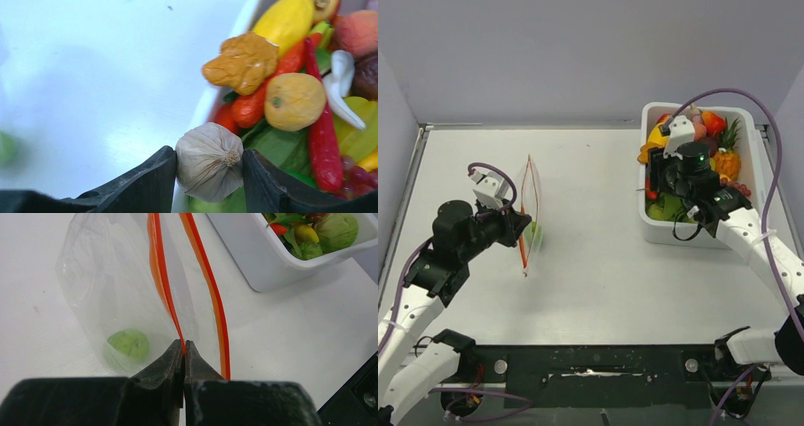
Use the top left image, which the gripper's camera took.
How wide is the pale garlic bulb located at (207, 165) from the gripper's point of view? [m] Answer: approx. 0.037 m
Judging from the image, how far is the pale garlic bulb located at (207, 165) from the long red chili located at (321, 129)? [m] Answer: approx. 0.161 m
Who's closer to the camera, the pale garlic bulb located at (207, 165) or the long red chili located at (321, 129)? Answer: the pale garlic bulb
